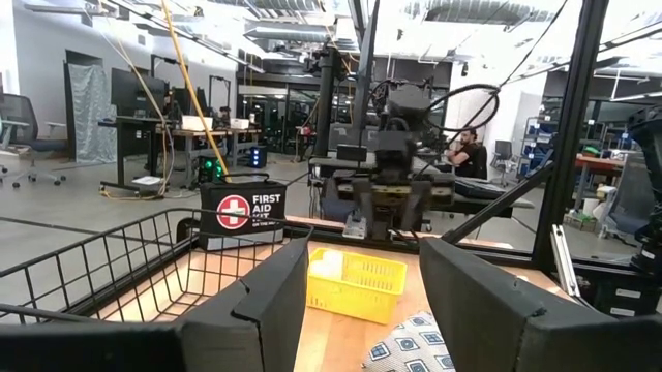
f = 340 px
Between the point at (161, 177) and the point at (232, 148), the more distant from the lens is the point at (232, 148).
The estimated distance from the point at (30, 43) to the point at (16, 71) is 0.4 m.
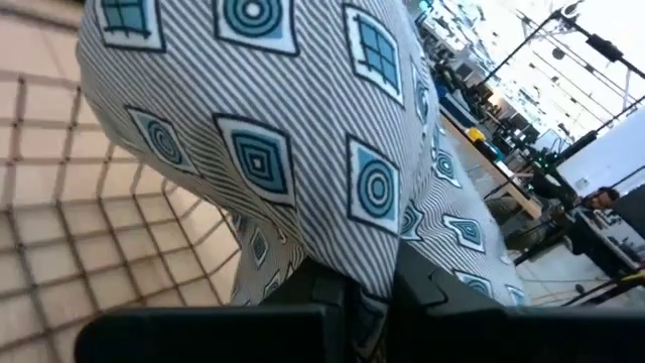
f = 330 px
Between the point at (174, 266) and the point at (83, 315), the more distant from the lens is the point at (174, 266).
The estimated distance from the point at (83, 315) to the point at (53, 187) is 0.1 m.
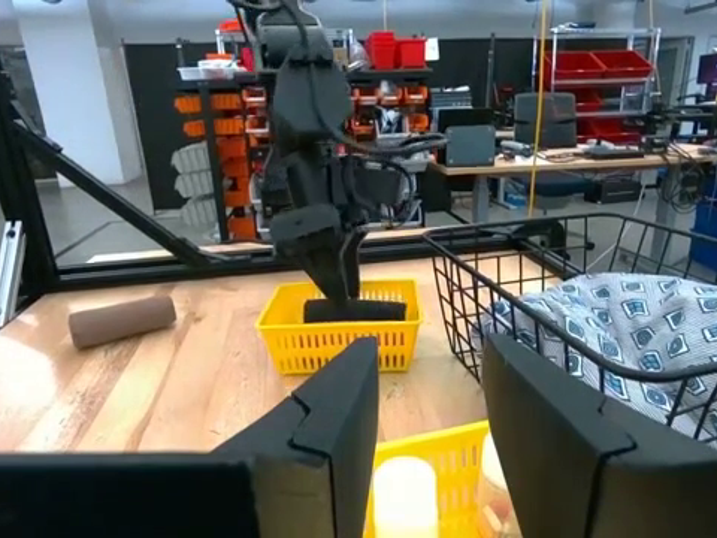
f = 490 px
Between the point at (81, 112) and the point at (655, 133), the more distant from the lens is the point at (81, 112).
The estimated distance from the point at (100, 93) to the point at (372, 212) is 4.3 m.
